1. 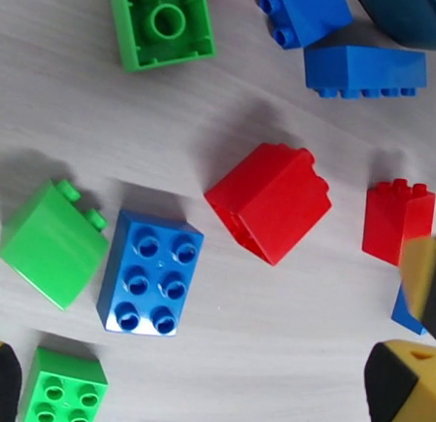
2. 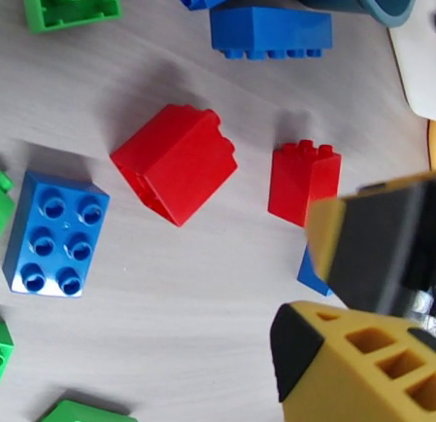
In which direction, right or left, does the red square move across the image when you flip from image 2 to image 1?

Right.

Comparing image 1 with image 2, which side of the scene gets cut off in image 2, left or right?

Left.

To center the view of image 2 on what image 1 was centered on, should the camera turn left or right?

Left.

